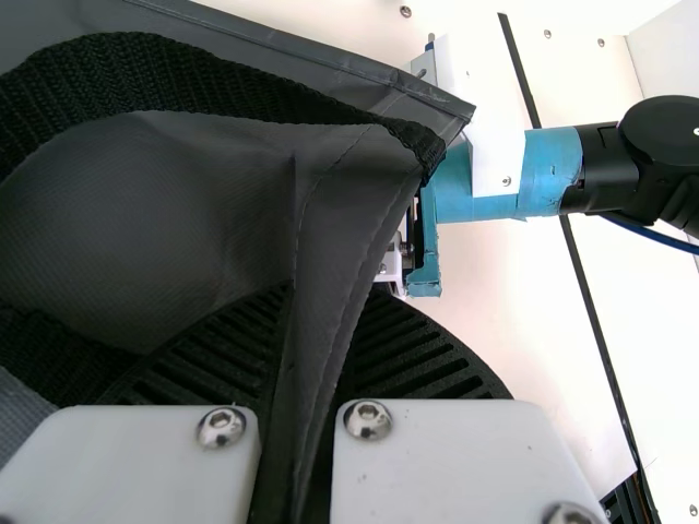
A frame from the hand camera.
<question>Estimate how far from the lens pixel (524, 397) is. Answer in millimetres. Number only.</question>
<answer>448</answer>
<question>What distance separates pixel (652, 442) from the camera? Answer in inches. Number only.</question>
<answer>21.1</answer>
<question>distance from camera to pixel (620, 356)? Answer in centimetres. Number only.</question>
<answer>54.0</answer>
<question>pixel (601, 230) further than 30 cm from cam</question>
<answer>yes</answer>
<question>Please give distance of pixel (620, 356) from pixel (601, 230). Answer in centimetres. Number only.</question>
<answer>16.6</answer>
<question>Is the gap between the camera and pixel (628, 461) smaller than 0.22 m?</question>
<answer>no</answer>
